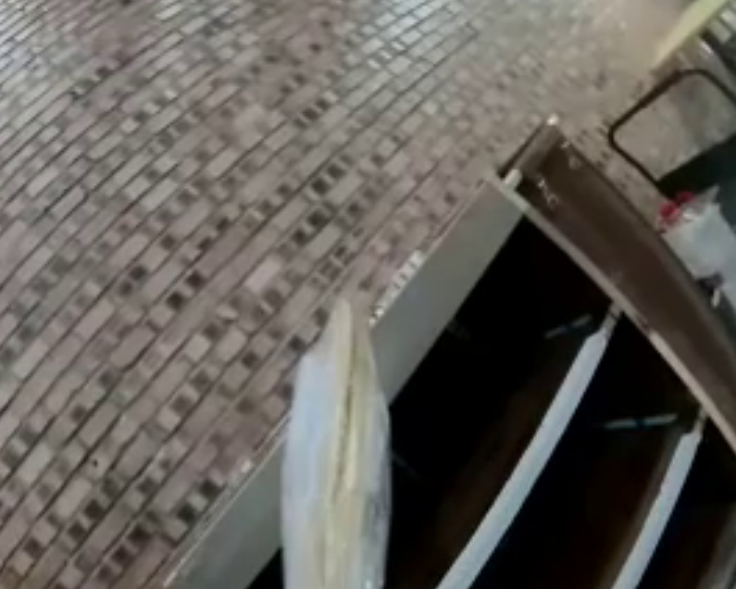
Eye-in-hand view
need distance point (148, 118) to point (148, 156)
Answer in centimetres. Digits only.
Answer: 14.6
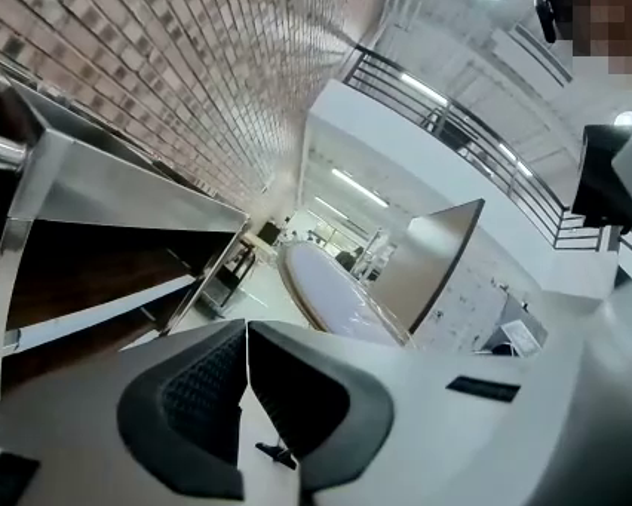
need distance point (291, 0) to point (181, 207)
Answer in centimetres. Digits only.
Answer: 140.2
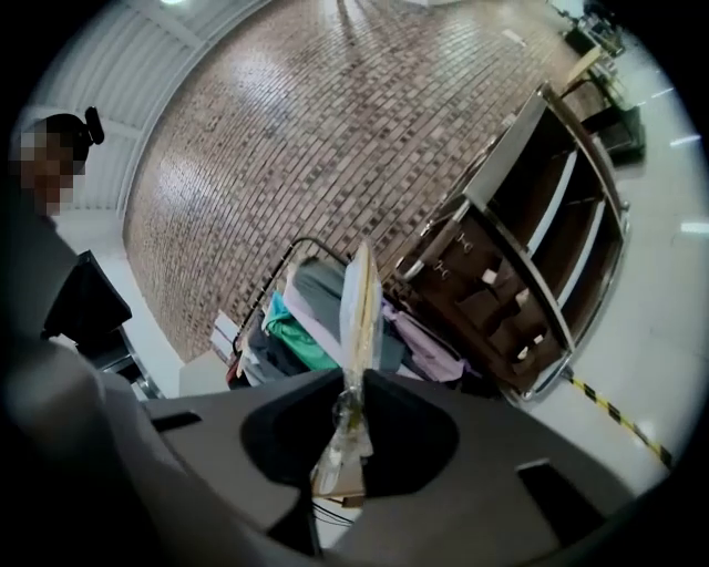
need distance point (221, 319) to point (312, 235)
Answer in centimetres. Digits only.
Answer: 119.1
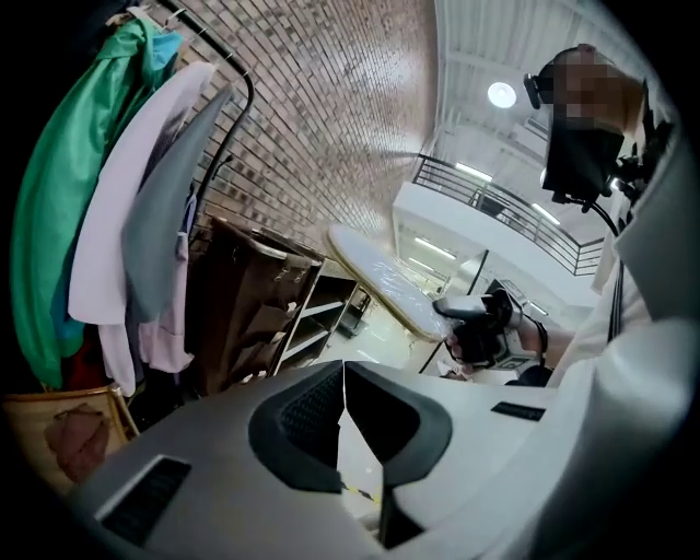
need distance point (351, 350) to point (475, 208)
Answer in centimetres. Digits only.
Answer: 352.1
